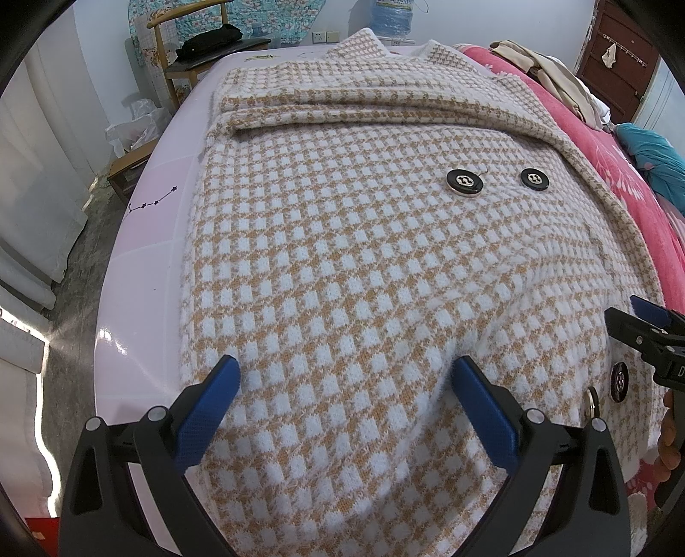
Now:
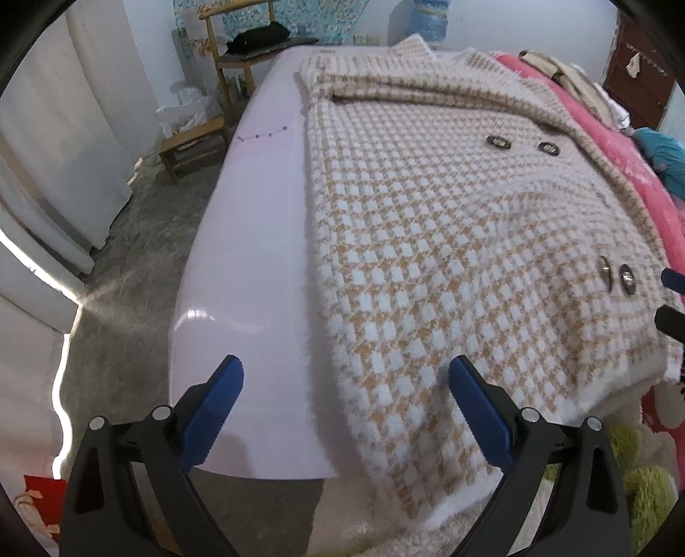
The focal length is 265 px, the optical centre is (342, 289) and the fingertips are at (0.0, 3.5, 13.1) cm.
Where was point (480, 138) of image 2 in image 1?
[437, 174]
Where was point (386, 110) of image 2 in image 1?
[305, 142]
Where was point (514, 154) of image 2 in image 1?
[486, 201]
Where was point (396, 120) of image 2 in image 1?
[314, 159]
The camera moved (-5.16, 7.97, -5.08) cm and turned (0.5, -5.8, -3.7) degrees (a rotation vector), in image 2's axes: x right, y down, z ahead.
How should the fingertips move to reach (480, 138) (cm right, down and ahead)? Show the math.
Match in image 1: (437, 174)
Lens distortion: too large to triangulate
Estimated depth ≈ 20.6 cm
Right of the camera ≈ 13.7 cm
Down from the camera ≈ -15.0 cm
Offset = (right, down, depth) − fingertips = (13.7, -15.0, 20.6) − (0.0, 3.5, 13.1) = (13.7, -18.5, 7.5) cm
Would the fingertips close on that exact spot? no
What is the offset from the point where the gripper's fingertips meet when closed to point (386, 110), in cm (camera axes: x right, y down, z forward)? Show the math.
Match in image 1: (305, 142)
Lens distortion: too large to triangulate
Estimated depth ≈ 23.6 cm
Right of the camera ≈ 4.8 cm
Down from the camera ≈ -19.3 cm
Offset = (right, down, depth) − fingertips = (4.8, -19.3, 23.6) − (0.0, 3.5, 13.1) = (4.8, -22.8, 10.5) cm
Would the fingertips close on that exact spot? no
